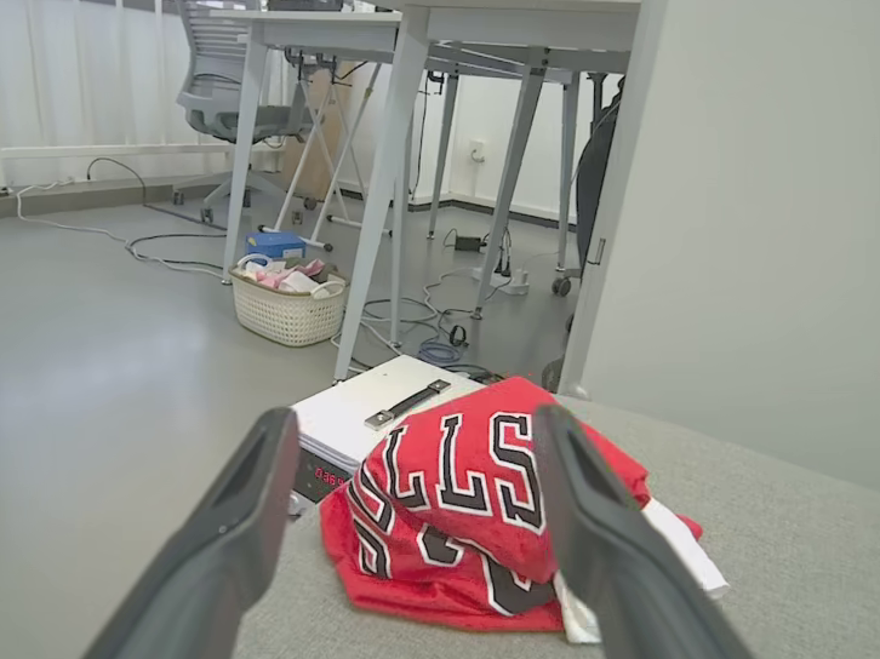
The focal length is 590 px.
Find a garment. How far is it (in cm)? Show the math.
Location: (433, 517)
Edges: (434, 408), (444, 622)
Span in the image = sqrt((444 - 434)**2 + (622 - 408)**2) = 214 px
True span ~ 11.3 cm
Distance from the camera = focal length * true span / span in the image = 590 * 11.3 / 214 = 31.2 cm
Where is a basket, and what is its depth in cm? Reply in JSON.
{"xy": [292, 317], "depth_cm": 141.3}
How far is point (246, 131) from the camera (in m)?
1.634
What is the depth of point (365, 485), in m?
0.312
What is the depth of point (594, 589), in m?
0.078
